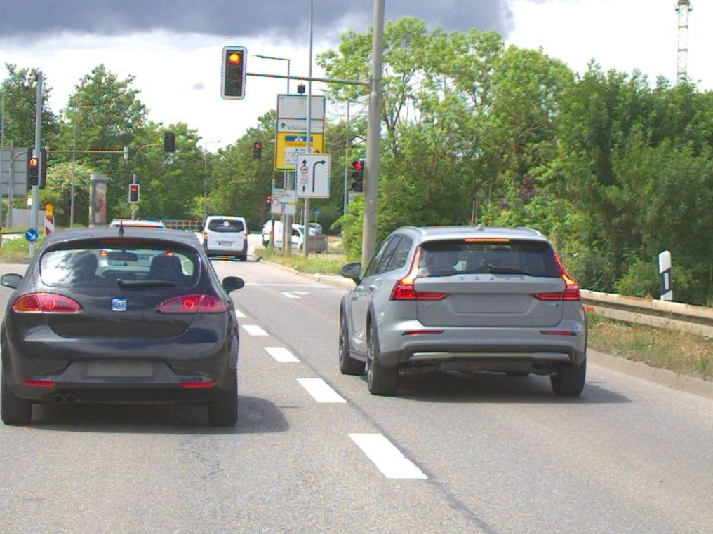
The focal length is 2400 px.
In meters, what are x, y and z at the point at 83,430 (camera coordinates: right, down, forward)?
(-1.97, 1.18, 17.27)

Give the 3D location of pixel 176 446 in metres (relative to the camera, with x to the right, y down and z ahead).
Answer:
(-1.22, 1.21, 16.28)

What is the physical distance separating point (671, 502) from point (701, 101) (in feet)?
60.2

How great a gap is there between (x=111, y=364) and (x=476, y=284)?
4.40m

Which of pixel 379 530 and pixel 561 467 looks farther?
pixel 561 467

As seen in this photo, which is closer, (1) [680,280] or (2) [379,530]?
(2) [379,530]

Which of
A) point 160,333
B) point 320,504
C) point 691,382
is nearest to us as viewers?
point 320,504

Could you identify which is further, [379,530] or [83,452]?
[83,452]

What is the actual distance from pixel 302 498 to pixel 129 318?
3.47 metres

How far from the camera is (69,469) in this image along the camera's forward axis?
47.9 feet

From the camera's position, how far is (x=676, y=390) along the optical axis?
22.7 m

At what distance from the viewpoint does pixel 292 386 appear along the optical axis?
22525 millimetres

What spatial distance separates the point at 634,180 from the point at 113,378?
16108mm

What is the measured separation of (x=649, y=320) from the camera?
94.2 ft

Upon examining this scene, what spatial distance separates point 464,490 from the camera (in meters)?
13.8

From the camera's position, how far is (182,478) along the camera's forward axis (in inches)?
563

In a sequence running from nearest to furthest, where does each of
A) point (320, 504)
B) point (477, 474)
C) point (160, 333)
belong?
point (320, 504) → point (477, 474) → point (160, 333)

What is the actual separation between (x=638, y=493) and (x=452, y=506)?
1334 mm

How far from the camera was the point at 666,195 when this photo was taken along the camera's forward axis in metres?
29.0

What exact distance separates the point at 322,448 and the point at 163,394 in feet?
3.75

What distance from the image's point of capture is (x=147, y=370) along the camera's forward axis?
1644cm

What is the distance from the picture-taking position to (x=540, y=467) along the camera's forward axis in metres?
15.3

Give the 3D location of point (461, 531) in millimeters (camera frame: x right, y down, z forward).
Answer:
(515, 1292, 11856)
